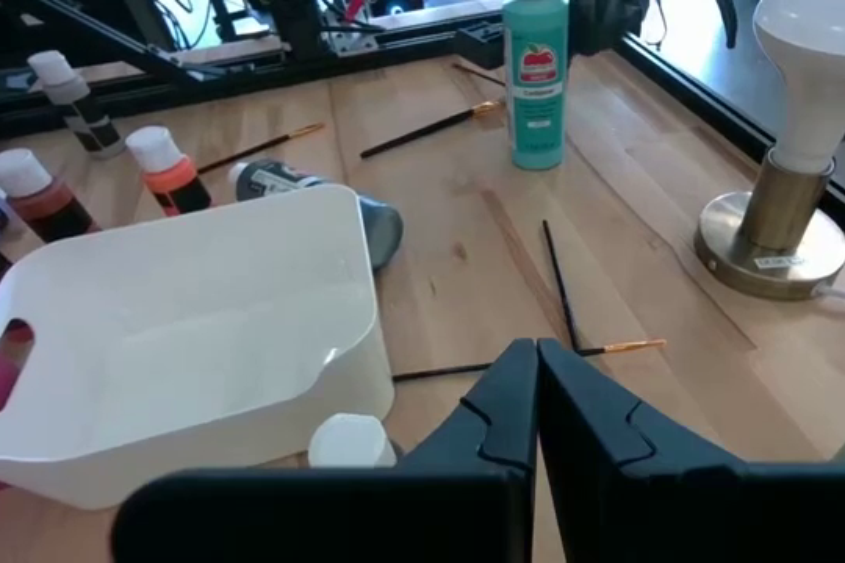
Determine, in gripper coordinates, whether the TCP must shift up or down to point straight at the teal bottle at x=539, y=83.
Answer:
up
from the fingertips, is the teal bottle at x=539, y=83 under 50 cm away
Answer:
yes
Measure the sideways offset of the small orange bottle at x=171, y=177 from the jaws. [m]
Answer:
left: 0.239
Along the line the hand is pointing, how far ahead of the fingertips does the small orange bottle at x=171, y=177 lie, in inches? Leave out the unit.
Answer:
10.2
